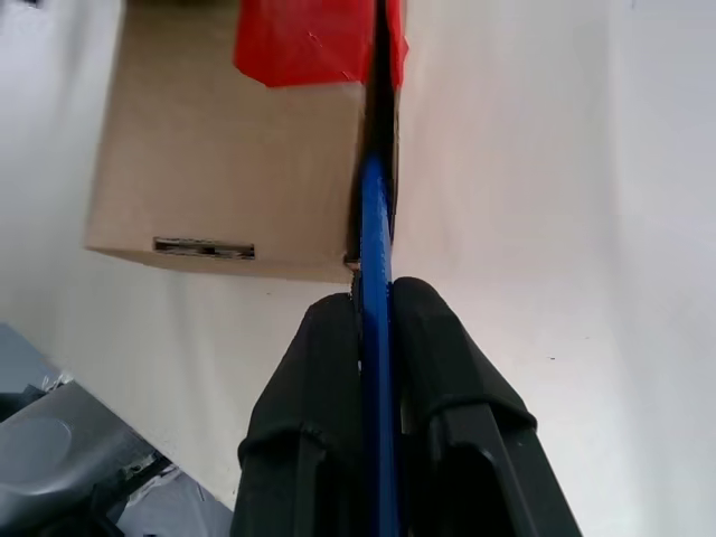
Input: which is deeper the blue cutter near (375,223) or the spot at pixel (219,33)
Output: The spot at pixel (219,33)
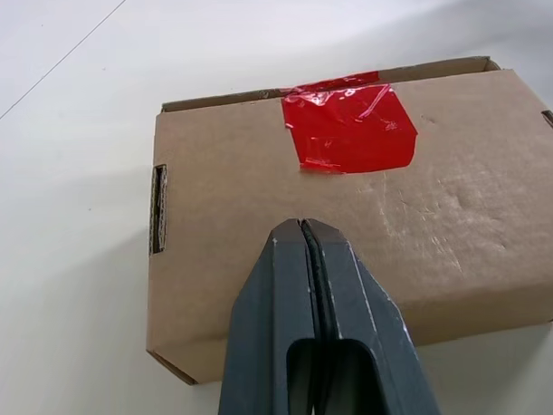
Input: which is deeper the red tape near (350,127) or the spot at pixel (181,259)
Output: The red tape near (350,127)
